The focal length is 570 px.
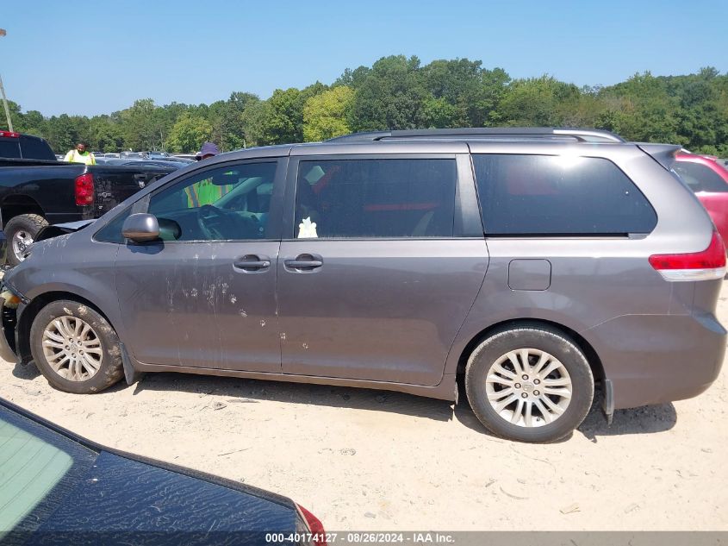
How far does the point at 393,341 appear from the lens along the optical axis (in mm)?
3600

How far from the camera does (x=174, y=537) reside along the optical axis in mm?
1550

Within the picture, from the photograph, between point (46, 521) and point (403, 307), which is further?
point (403, 307)

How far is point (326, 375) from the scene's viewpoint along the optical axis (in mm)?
3795

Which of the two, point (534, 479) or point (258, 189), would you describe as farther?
point (258, 189)

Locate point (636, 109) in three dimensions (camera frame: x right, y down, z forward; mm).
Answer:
(37613, -22496, 78250)

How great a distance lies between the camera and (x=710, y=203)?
7.38 metres

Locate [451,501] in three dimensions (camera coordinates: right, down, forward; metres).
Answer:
(0.46, 1.21, 2.99)

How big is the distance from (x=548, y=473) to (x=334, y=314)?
157cm

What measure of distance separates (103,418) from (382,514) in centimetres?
221

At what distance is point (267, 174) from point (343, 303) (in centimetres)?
108

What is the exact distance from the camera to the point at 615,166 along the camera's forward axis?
3406mm

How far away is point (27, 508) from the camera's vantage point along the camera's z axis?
5.27 feet

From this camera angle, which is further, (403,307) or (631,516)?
(403,307)

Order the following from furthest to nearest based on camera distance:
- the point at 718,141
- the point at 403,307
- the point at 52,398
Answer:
the point at 718,141, the point at 52,398, the point at 403,307

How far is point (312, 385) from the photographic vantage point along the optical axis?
4.44 meters

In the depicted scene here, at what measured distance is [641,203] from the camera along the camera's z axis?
335 centimetres

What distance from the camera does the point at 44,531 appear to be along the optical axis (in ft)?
5.02

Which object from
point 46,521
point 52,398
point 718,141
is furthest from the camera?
point 718,141

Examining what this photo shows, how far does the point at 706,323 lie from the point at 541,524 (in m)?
1.51

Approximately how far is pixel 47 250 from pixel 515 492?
3.70 meters

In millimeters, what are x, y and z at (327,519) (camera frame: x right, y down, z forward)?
(-183, 1249, 2871)

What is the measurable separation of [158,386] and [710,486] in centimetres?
380
